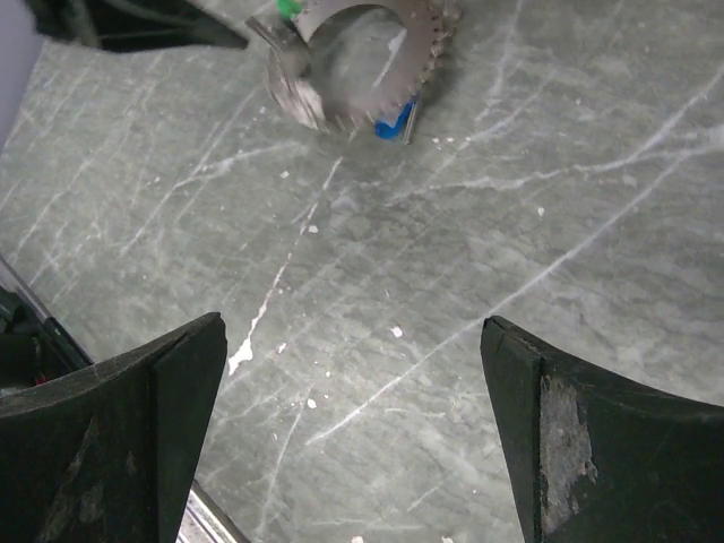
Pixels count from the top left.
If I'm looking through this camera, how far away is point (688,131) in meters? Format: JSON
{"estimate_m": 0.262}
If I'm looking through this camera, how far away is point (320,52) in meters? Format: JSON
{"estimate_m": 0.383}
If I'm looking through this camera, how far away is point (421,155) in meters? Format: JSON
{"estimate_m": 0.334}
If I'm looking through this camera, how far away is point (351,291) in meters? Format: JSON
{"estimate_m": 0.350}
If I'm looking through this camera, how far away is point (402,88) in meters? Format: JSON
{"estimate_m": 0.329}
